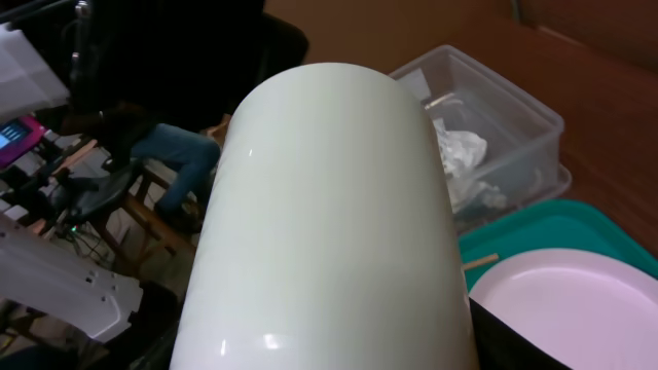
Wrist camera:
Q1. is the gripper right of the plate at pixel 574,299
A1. no

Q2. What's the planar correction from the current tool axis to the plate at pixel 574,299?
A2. right: 24.5cm and down: 16.9cm

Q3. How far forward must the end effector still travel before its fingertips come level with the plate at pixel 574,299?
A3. roughly 17.9cm

